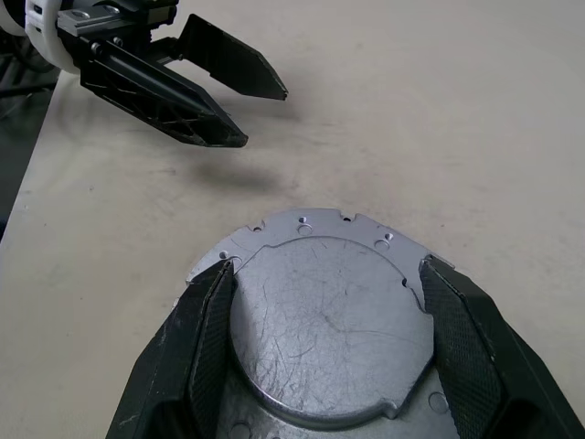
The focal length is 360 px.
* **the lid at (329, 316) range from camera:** 3.7 in
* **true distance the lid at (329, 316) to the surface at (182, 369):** 1.6 in
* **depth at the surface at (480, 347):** 2.8 in
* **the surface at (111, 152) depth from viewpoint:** 8.8 in
